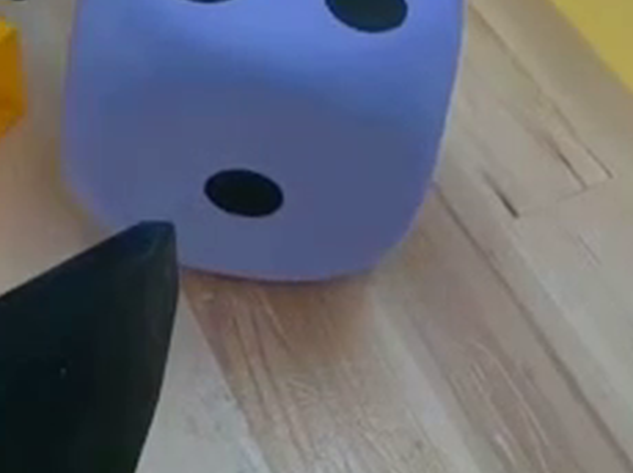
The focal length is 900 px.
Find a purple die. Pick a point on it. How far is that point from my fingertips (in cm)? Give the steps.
Where the fingertips would meet: at (446, 259), depth ≈ 10.9 cm
Purple die: at (262, 61), depth ≈ 16.7 cm
Forward = object depth − fingertip depth = 16.7 − 10.9 = 5.8 cm
Right of the fingertips ≈ -2.9 cm
Down from the fingertips ≈ -2.7 cm
Total distance = √(forward² + right² + down²) = √(5.8² + (-2.9)² + (-2.7)²) = 7.0 cm
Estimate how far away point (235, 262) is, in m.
0.211
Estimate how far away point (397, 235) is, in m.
0.205
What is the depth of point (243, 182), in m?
0.188
